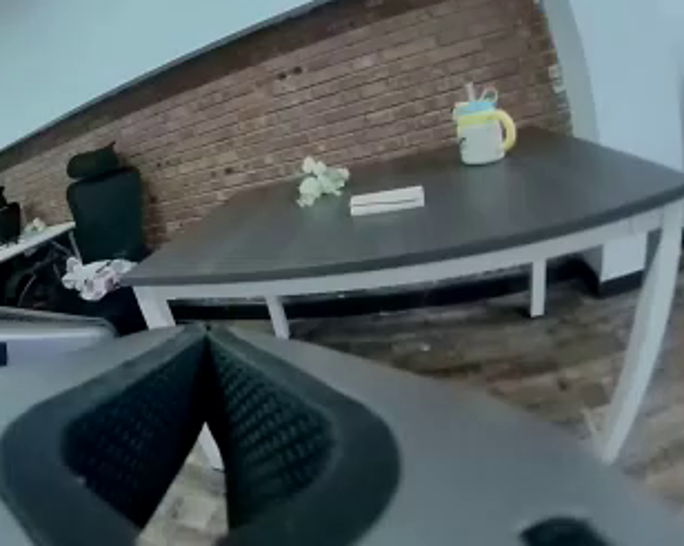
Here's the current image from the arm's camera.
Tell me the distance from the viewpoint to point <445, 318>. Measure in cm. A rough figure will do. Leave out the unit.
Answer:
159
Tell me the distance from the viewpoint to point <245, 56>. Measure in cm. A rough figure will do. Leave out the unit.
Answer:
120
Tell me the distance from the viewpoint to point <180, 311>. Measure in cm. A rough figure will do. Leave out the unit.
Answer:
189
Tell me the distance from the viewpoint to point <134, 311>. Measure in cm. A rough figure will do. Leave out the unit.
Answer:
129
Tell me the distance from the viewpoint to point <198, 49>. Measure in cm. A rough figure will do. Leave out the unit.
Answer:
109
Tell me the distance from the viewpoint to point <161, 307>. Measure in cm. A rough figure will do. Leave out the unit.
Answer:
75
